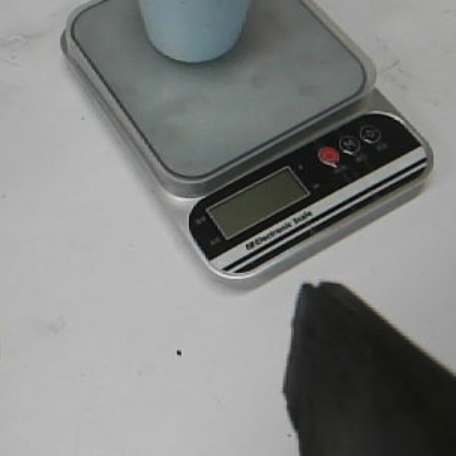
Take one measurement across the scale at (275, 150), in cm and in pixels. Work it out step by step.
True size ~ 14.4 cm
Edges: (145, 167), (346, 36)
Size in pixels = sqrt((346 - 145)**2 + (167 - 36)**2) = 240 px
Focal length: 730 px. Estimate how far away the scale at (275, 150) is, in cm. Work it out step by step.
Distance from the camera = focal length * true size / size in pixels = 730 * 14.4 / 240 = 43.8 cm
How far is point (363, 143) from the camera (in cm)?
41.2
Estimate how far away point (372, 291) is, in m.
0.388
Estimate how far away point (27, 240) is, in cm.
41.0
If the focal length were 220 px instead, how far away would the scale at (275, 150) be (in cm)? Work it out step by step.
Distance from the camera = focal length * true size / size in pixels = 220 * 14.4 / 240 = 13.2 cm
